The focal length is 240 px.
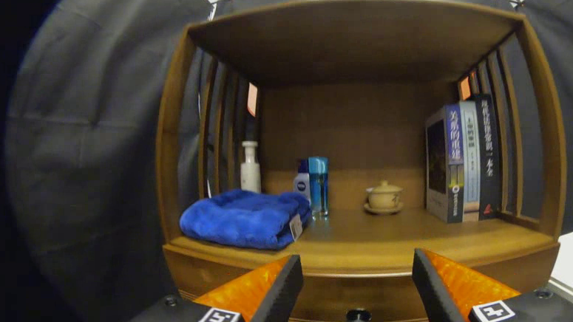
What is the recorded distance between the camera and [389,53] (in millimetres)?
424

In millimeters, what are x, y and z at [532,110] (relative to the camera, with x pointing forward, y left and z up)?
(637, -1070, 277)

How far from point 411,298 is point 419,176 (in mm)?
418

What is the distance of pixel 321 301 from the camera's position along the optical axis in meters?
0.248

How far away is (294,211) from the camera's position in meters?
0.377

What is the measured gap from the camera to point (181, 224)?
346 mm

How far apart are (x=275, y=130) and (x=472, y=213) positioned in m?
0.541

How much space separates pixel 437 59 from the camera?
41.0 cm

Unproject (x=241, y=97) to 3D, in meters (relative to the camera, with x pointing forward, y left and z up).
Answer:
(0.578, 0.118, 0.175)

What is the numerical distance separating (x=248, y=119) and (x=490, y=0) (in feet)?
5.865

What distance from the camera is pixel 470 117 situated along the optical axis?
34.3cm

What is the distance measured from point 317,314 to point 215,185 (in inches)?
12.65

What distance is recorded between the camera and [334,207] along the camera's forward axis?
617mm

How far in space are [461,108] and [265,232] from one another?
411 millimetres

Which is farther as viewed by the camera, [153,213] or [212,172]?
[153,213]

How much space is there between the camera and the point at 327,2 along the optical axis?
0.283 meters

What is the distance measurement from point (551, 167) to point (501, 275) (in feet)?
0.600

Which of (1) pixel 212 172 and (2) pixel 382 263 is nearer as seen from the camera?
(2) pixel 382 263

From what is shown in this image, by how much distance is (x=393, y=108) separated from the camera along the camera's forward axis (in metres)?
0.578

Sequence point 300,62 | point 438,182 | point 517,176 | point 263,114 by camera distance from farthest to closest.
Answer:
point 263,114
point 300,62
point 438,182
point 517,176

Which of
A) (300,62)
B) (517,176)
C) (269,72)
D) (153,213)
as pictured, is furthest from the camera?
(153,213)

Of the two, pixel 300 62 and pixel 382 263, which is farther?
pixel 300 62

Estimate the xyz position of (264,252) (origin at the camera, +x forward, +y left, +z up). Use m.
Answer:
(0.309, 0.037, -0.140)
